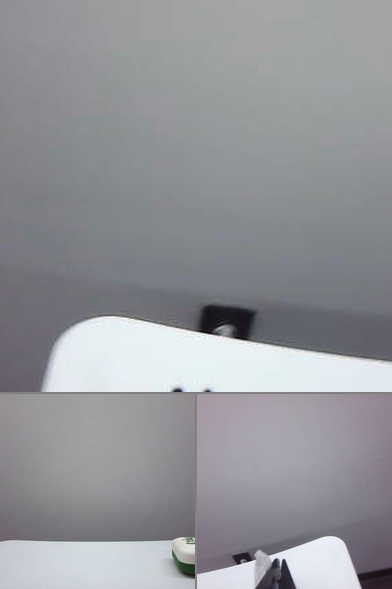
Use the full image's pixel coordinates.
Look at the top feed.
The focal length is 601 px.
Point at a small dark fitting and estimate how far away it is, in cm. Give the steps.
Location: (226, 319)
Opposite edges: (199, 315), (252, 325)
Span in the image = √((252 - 199)² + (325 - 315)²) = 54 px
Physical span ≈ 9.3 cm
Depth = focal length · physical span / span in the image = 601 · 9.3 / 54 = 103.5 cm
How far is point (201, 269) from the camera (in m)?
0.99
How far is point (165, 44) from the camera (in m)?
0.78
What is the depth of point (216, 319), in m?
1.05
